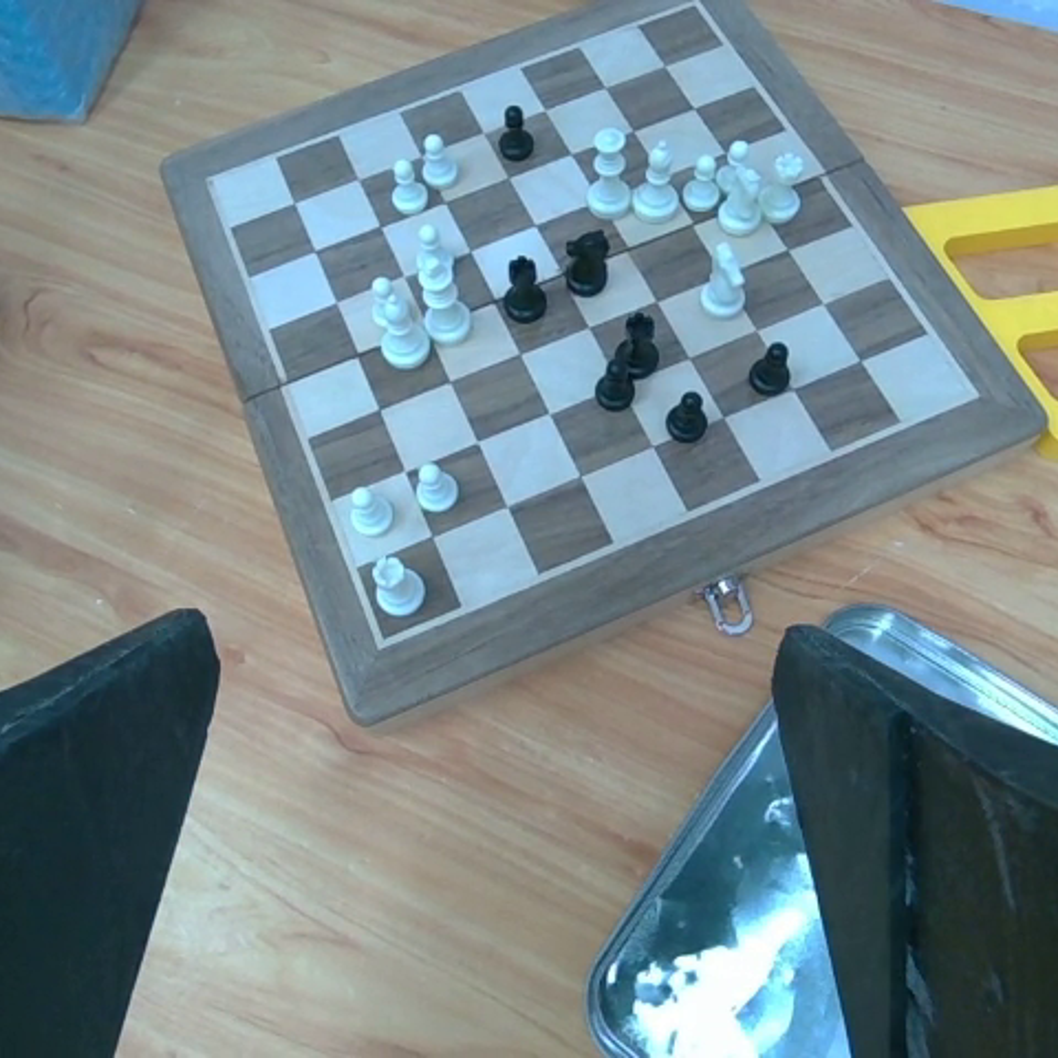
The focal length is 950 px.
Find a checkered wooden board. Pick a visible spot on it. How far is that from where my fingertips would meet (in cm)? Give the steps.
Where the fingertips would meet: at (490, 638), depth ≈ 14.9 cm
Checkered wooden board: at (567, 525), depth ≈ 35.8 cm
Forward = object depth − fingertip depth = 35.8 − 14.9 = 20.9 cm
Right of the fingertips ≈ 2.1 cm
Down from the fingertips ≈ -1.7 cm
Straight-line distance = √(forward² + right² + down²) = √(20.9² + 2.1² + (-1.7)²) = 21.1 cm
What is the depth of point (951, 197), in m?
0.43
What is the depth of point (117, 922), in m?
0.11
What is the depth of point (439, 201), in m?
0.42
